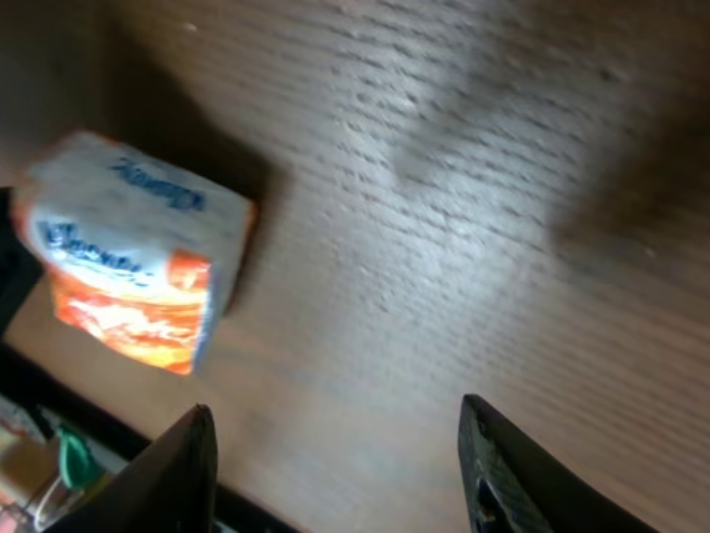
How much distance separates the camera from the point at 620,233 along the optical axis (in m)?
0.094

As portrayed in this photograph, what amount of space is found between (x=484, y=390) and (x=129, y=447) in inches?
12.14

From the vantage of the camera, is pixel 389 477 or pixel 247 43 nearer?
pixel 247 43

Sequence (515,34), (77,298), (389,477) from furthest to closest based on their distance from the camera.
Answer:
(389,477)
(77,298)
(515,34)

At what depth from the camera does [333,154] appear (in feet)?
0.365

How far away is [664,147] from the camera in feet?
0.268

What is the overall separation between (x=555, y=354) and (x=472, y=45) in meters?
0.076

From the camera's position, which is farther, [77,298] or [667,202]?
[77,298]

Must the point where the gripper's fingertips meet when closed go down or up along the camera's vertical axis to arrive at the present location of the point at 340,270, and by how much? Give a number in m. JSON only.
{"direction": "up", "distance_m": 0.033}

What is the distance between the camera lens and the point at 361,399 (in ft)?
0.572

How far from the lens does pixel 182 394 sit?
0.252 m

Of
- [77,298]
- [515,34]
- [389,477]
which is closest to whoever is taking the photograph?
[515,34]

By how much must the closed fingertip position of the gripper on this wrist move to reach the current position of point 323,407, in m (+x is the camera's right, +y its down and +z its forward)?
(-0.007, 0.022, 0.097)

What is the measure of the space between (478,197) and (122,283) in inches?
3.39

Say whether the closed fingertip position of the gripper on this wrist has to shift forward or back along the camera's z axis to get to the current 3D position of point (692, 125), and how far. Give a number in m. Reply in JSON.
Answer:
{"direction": "back", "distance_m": 0.017}

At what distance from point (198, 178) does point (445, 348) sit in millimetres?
82

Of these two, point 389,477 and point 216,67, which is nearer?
point 216,67

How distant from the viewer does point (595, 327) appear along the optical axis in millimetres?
111

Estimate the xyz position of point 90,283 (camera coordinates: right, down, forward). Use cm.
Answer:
(-6.7, 0.4, 11.7)

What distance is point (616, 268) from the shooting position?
0.099 metres

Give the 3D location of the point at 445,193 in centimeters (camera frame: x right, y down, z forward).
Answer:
(1.9, -1.6, 10.5)

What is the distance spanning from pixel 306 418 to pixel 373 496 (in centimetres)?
5.6

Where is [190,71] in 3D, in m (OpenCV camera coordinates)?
(-0.040, -0.047, 0.113)

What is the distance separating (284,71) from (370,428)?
13.5cm

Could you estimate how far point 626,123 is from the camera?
8.2 cm

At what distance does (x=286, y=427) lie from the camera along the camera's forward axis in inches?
8.61

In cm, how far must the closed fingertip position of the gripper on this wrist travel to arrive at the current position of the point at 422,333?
5.2
